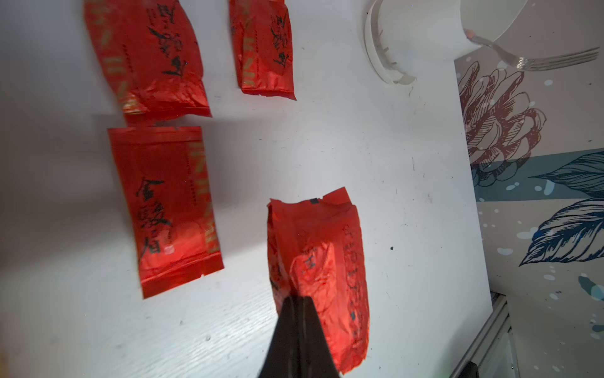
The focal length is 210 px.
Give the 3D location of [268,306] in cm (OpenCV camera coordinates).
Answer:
(-2.7, 10.5, 19.5)

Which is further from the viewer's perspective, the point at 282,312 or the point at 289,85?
the point at 289,85

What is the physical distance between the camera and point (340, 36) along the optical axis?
10.67 inches

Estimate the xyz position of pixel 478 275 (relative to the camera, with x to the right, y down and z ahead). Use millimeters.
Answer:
(378, 178, 442)

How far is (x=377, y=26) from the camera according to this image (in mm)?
280

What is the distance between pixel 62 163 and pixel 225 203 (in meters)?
0.102

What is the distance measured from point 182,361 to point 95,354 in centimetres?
5.3

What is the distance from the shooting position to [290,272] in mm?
89

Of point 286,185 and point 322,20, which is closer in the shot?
point 286,185

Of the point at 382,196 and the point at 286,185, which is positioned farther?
the point at 382,196

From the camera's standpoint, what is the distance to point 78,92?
0.137 metres

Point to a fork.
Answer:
[555, 59]

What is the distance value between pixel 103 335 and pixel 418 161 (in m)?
0.409

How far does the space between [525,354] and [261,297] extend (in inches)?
27.97

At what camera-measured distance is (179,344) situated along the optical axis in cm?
15.7

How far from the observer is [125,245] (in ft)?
0.474

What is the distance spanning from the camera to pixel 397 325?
0.291 metres

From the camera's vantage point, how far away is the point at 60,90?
133 millimetres
